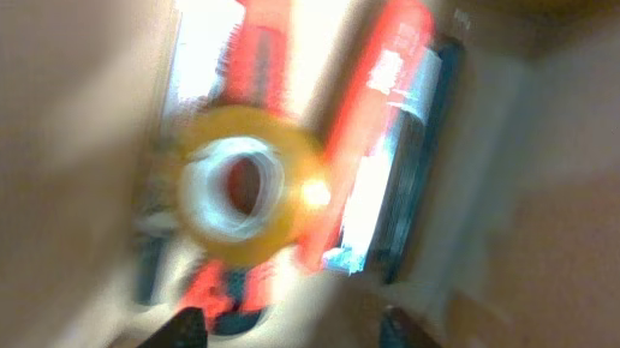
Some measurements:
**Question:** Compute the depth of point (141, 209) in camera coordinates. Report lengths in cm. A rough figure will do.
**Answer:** 17 cm

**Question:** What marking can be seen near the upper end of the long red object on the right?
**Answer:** It has a small whitish patch near its upper end.

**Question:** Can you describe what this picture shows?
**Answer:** A blurry close-up shows a ring-shaped item that looks like a roll of tape lying among several long, narrow objects, with brownish surfaces around them.

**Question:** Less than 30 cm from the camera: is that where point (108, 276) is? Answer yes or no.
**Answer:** Yes

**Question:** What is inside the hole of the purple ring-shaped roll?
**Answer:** The ring is yellow-orange, not purple; its hole looks dark reddish.

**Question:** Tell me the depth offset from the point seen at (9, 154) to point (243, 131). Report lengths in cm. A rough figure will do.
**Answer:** -4 cm

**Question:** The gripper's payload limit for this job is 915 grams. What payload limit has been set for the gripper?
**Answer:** 915 grams

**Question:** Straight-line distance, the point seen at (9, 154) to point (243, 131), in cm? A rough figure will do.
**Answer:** 12 cm

